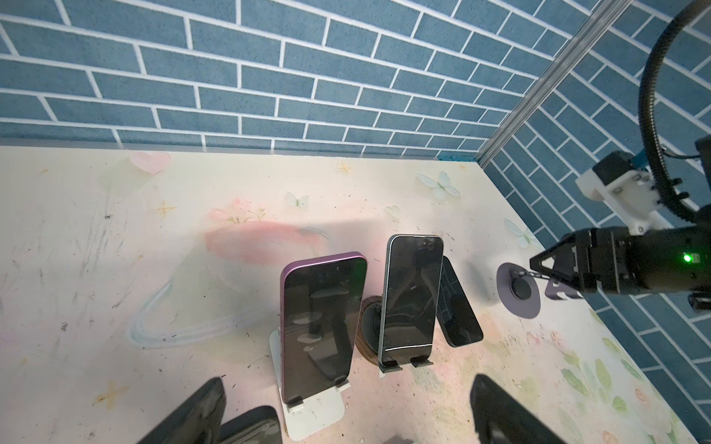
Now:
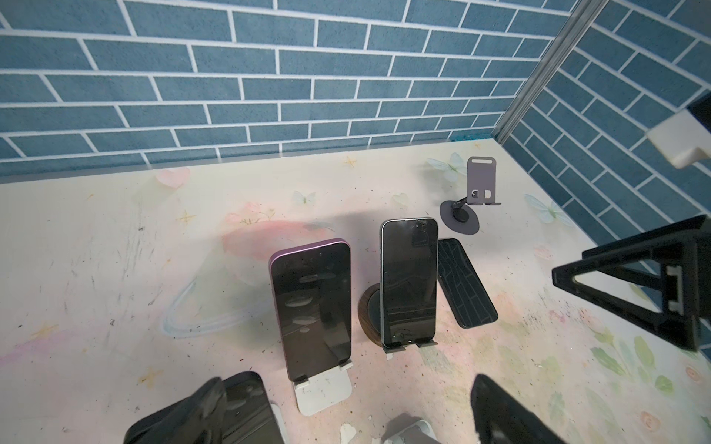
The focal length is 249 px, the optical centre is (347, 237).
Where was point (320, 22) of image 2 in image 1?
[332, 22]
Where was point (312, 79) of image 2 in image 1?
[316, 78]
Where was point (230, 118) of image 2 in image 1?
[223, 105]
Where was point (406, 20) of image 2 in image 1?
[414, 36]
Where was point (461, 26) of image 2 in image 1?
[463, 51]
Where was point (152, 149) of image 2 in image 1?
[127, 126]
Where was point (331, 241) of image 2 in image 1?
[349, 254]
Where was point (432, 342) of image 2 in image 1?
[428, 362]
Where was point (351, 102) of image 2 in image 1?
[351, 108]
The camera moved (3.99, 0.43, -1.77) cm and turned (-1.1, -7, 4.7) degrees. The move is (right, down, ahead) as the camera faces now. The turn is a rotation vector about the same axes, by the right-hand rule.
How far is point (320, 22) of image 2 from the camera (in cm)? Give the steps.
In image 1: (332, 22)
Lens distortion: small, but non-square pixels can throw off triangulation
Estimated depth: about 38.3 cm
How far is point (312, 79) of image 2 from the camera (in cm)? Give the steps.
In image 1: (316, 78)
Lens distortion: small, but non-square pixels can throw off triangulation
Estimated depth: about 44.2 cm
